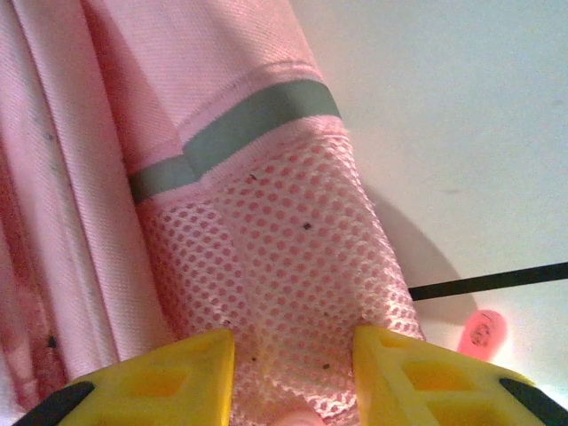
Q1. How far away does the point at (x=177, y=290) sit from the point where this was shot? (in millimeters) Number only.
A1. 95

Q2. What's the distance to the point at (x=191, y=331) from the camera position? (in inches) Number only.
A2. 3.7

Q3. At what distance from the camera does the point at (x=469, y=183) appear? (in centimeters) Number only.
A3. 9.2

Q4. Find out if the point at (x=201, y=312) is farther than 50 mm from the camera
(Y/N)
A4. Y.

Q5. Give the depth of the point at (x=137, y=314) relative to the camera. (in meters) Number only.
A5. 0.092

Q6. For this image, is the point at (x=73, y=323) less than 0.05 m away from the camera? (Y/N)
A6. N.

